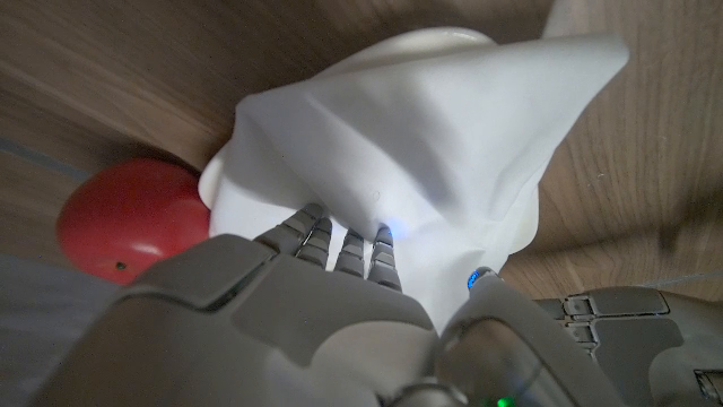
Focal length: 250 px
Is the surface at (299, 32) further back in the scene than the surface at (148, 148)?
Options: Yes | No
No
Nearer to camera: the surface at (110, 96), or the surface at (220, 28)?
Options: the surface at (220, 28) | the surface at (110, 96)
the surface at (220, 28)
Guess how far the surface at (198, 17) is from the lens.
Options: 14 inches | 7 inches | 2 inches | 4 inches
4 inches
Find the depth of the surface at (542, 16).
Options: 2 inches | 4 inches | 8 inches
4 inches
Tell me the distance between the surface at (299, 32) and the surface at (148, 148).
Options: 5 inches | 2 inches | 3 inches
5 inches
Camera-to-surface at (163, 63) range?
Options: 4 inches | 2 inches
4 inches
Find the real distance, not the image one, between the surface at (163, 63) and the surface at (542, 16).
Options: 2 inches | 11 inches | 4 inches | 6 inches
6 inches
